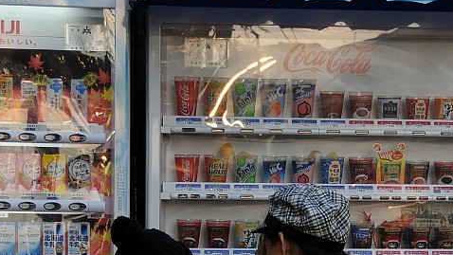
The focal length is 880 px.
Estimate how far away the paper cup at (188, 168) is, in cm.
370.5
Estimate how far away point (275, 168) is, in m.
3.75
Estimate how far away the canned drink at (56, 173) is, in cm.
363.1
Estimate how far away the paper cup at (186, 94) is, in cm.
367.0
